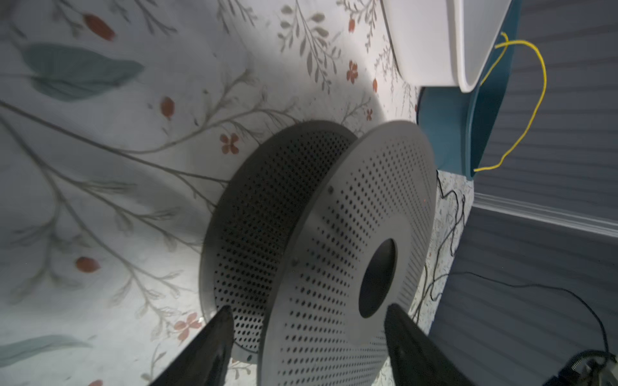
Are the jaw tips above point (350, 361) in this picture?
yep
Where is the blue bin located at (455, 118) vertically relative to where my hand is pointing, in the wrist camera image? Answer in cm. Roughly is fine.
up: 5 centimetres
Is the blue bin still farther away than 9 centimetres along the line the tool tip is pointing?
yep
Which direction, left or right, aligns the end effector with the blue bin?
right
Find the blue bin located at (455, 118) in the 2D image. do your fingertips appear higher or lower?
lower
